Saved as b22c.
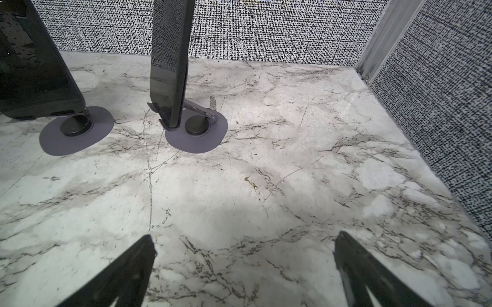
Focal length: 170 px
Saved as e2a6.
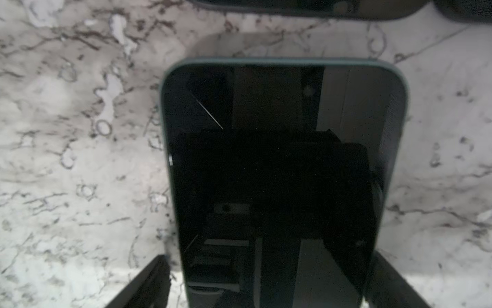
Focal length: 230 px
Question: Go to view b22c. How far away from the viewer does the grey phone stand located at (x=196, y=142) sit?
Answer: 22.6cm

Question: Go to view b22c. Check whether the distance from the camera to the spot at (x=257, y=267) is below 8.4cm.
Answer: No

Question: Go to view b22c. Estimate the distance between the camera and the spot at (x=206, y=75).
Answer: 33.0cm

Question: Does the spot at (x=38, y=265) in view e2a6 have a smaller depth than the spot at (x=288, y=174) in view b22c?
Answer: Yes

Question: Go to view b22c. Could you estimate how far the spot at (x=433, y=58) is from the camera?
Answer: 28.4cm

